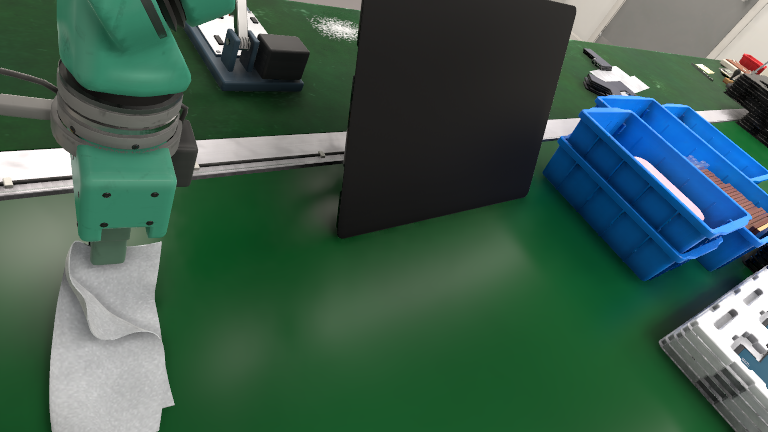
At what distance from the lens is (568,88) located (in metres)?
1.214

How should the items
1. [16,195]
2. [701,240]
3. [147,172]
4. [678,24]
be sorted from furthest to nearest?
[678,24] > [701,240] > [16,195] > [147,172]

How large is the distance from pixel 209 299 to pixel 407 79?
0.951 feet

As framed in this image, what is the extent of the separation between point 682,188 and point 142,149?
0.820m

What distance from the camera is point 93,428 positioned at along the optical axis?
0.325m

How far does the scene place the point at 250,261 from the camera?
48.0cm

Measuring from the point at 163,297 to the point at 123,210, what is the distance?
155mm

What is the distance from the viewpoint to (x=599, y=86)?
49.39 inches

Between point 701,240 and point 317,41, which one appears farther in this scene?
point 317,41

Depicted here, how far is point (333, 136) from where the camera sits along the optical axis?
0.674 metres

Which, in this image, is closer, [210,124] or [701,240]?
[210,124]

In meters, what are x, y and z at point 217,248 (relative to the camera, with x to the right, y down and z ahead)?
(-0.157, 0.031, 0.474)

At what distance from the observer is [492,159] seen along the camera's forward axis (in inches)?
26.71

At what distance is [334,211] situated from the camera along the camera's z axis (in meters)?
0.576

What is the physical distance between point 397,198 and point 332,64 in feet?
1.092

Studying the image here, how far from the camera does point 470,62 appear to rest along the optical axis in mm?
576

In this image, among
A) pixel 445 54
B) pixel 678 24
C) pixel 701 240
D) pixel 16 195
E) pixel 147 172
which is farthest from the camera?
pixel 678 24

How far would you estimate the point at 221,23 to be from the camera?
713mm

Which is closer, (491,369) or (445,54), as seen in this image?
(491,369)

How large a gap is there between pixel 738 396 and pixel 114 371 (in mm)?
658

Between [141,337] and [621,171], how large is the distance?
2.182 ft

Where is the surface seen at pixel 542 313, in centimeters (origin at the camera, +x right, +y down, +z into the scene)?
(19.0, 11.7, 60.4)

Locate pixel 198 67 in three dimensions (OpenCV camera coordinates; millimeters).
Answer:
(-241, -193, 655)
